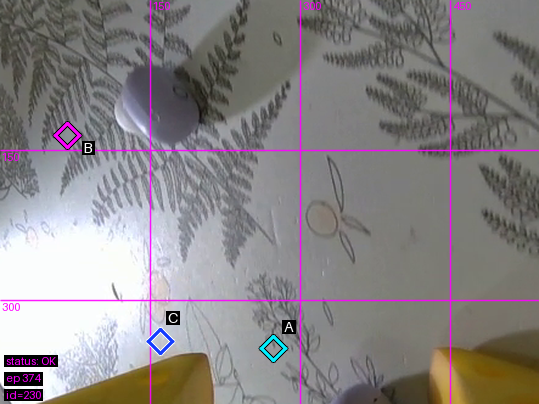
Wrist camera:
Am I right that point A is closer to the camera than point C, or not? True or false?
True

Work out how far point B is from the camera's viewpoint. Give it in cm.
Somewhere near 17.0 centimetres.

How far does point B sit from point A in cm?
Around 10.5 centimetres, point to point.

